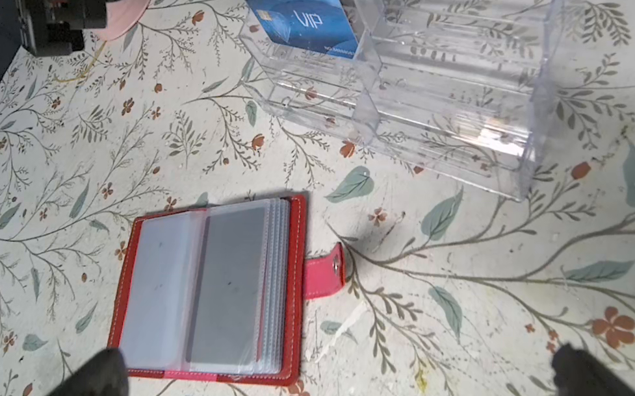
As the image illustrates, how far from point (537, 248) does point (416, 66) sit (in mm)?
128

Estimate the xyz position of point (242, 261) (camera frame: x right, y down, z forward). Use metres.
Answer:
(-0.046, 0.035, 0.288)

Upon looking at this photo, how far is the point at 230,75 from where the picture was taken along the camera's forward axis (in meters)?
0.367

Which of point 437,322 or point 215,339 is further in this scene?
point 215,339

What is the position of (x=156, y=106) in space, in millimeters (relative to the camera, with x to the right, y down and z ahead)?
(-146, -81, 404)

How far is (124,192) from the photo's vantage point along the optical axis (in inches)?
15.41

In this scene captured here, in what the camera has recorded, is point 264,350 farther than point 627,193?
Yes

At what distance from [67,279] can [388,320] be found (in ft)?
0.946

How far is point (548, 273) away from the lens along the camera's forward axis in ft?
0.696

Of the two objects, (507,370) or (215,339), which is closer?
(507,370)

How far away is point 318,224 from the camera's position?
0.937ft

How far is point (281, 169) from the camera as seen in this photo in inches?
12.33

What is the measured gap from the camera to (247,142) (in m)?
0.337

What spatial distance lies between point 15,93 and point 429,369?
1.872 ft

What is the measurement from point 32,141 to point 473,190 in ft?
1.557

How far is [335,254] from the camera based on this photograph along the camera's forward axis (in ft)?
0.867

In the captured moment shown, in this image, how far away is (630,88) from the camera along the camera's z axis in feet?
0.687

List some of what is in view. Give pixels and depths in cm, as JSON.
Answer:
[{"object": "red card holder", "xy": [292, 319], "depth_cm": 27.0}, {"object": "blue card", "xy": [306, 22], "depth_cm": 26.0}]
